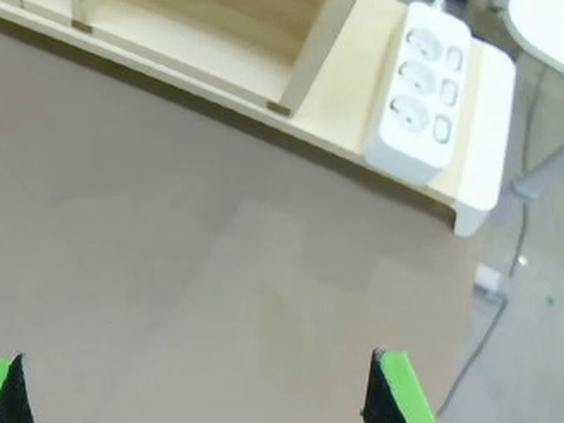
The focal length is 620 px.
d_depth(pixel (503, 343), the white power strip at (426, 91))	40.8 inches
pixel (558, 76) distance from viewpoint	76.8 inches
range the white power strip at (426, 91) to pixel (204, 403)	13.0 inches
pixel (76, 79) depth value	22.1 inches
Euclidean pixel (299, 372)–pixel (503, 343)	48.4 inches
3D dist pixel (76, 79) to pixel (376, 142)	11.3 inches
